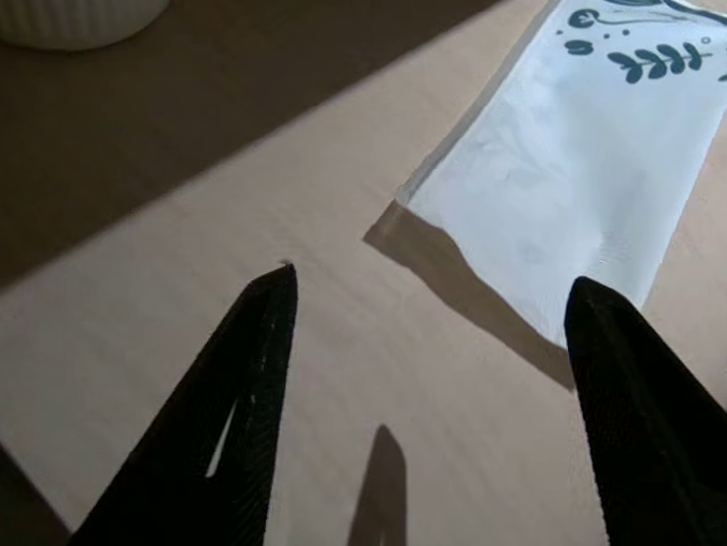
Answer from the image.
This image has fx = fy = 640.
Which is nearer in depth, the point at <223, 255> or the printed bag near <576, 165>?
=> the point at <223, 255>
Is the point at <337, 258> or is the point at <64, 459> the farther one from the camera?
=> the point at <337, 258>
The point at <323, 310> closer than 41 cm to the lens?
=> yes
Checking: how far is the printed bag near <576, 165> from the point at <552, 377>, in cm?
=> ~9.9 cm
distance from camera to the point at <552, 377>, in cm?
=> ~23.5 cm
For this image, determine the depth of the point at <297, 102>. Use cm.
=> ~25.2 cm
